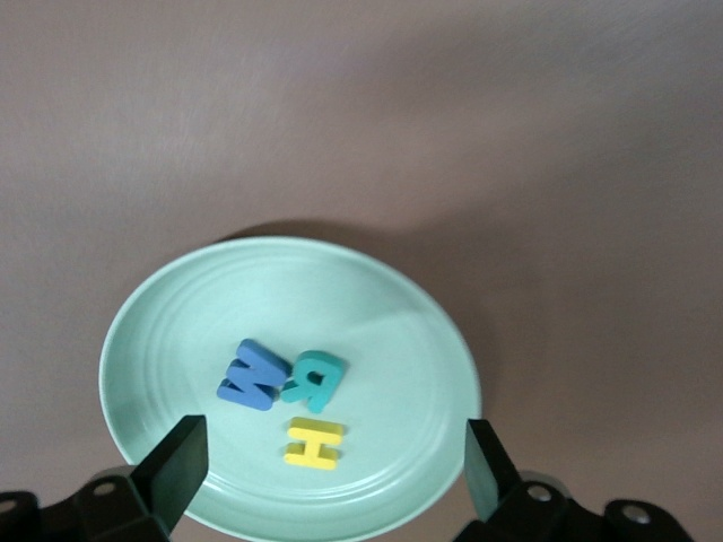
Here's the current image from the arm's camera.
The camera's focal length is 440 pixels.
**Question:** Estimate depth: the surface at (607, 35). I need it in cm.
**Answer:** About 18.6 cm.

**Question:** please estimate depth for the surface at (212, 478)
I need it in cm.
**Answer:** About 27.1 cm.

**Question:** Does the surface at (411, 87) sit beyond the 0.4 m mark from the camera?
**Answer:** No.

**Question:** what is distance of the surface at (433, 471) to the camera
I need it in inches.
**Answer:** About 9.9 in.

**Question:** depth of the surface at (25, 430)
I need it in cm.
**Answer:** About 27.4 cm.

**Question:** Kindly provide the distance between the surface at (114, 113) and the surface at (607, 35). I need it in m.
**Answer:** About 0.223 m.

